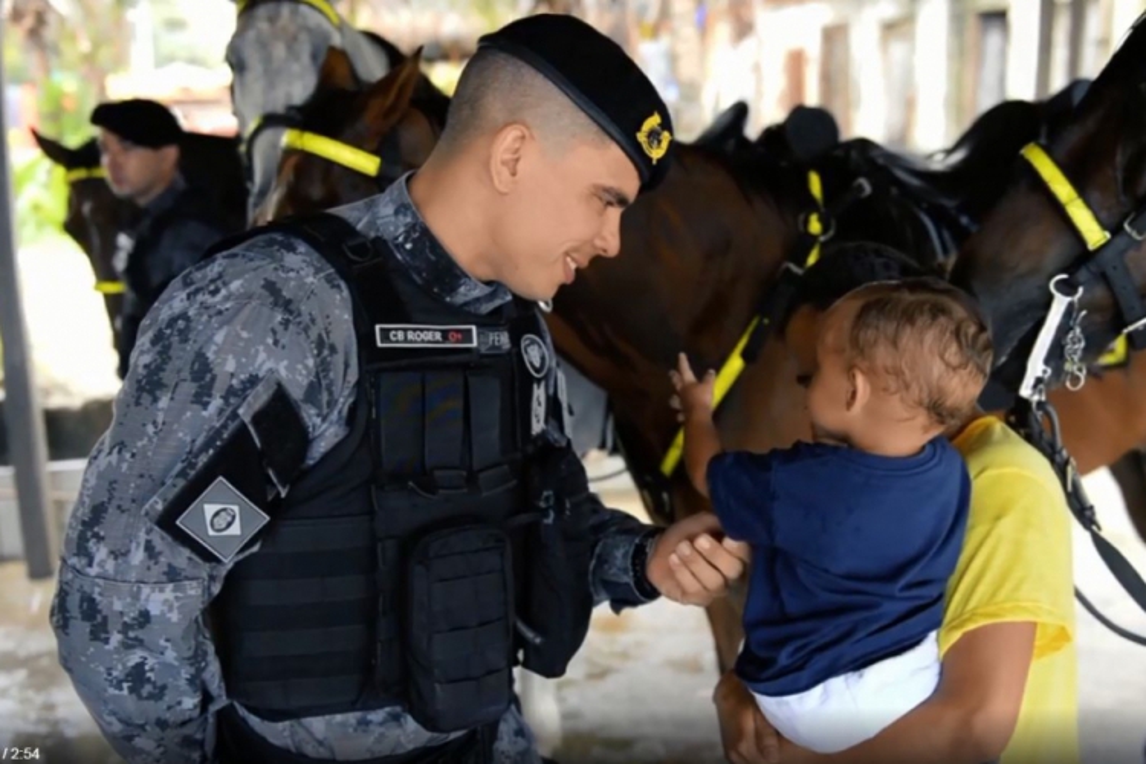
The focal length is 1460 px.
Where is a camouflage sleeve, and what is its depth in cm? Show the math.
Pixel: (604, 520)
Edge pixels: (543, 324), (634, 605)
Apparent size = sqrt((634 - 543)^2 + (605 - 324)^2) = 295 px
Real size: about 32.3 cm
Depth = focal length * real size / apparent size = 1460 * 32.3 / 295 = 159.9 cm
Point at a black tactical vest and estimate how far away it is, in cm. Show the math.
Pixel: (417, 523)
Edge pixels: (376, 706), (463, 312)
Apparent size = sqrt((463 - 376)^2 + (706 - 312)^2) = 403 px
Real size: about 38.6 cm
Depth = focal length * real size / apparent size = 1460 * 38.6 / 403 = 139.8 cm
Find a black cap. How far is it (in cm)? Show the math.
Pixel: (595, 84)
Edge pixels: (520, 19), (668, 150)
Apparent size = sqrt((668 - 520)^2 + (150 - 19)^2) = 198 px
Real size: about 18.7 cm
Depth = focal length * real size / apparent size = 1460 * 18.7 / 198 = 137.9 cm
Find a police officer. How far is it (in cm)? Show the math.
Pixel: (159, 207)
Edge pixels: (126, 372), (141, 100)
Apparent size = sqrt((141 - 126)^2 + (372 - 100)^2) = 272 px
Real size: about 55.6 cm
Depth = focal length * real size / apparent size = 1460 * 55.6 / 272 = 298.4 cm
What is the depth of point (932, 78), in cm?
400.9
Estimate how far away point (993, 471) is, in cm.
145.1
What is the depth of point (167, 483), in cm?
128.6
